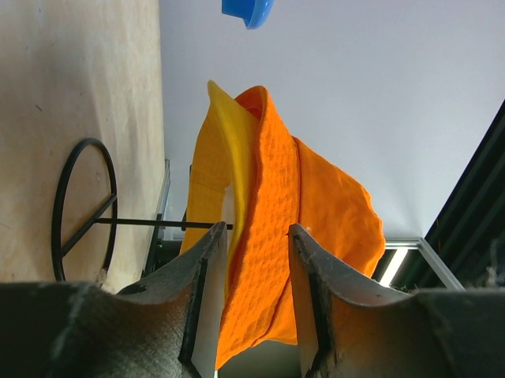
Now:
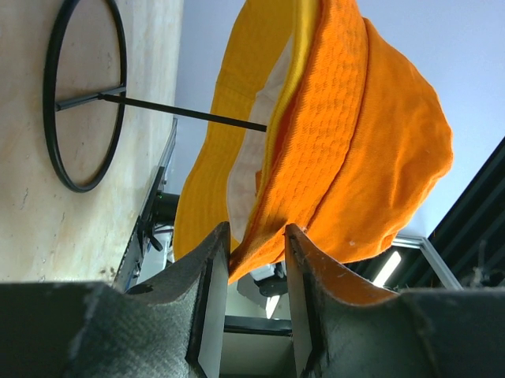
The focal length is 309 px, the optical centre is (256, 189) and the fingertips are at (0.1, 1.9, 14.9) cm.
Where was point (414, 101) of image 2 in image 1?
[343, 204]
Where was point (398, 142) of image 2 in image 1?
[334, 243]
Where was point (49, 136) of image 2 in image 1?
[56, 270]
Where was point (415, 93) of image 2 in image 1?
[344, 197]
